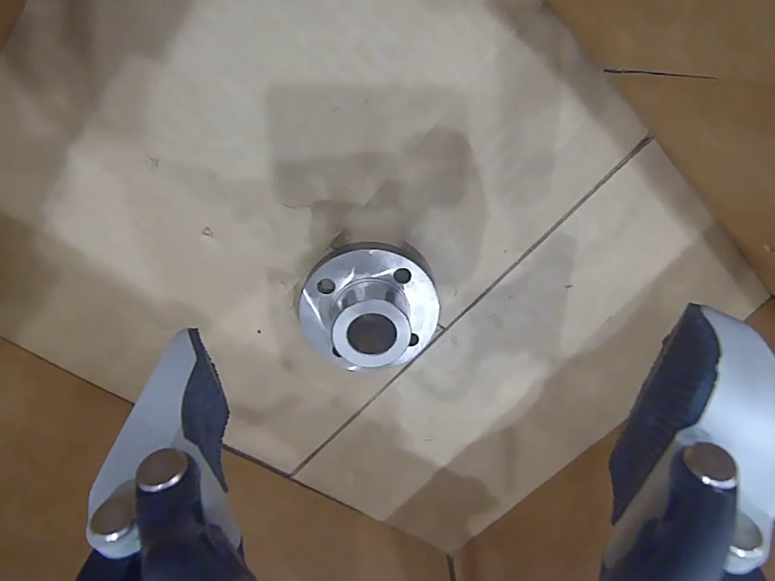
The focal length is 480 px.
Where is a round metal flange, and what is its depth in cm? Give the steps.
Position in the image: (369, 300)
Endpoints: (298, 307), (438, 307)
Size in the image = 438 - 298 = 140 px
True size ≈ 5.3 cm
Depth = focal length · true size / size in the image = 480 · 5.3 / 140 = 18.2 cm
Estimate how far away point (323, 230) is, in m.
0.18
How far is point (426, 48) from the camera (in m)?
0.15
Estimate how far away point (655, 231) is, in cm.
19.5
